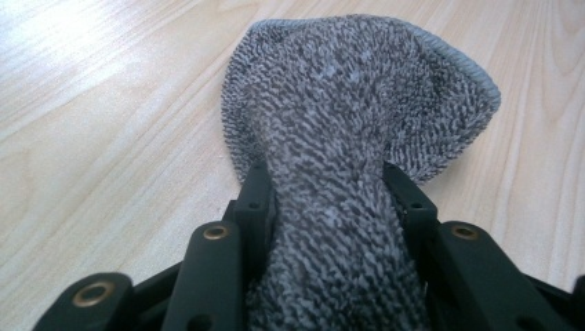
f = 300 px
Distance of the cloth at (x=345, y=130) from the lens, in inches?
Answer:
The cloth at (x=345, y=130) sits about 3.4 in away.
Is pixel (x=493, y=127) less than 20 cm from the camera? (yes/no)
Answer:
Yes
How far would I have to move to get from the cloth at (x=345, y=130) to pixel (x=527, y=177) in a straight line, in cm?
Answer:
About 10.4 cm.
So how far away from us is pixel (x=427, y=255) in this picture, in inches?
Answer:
2.8 in or so.
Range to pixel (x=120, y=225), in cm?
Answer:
That's 10.8 cm.
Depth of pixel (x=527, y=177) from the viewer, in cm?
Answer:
About 13.4 cm from the camera.
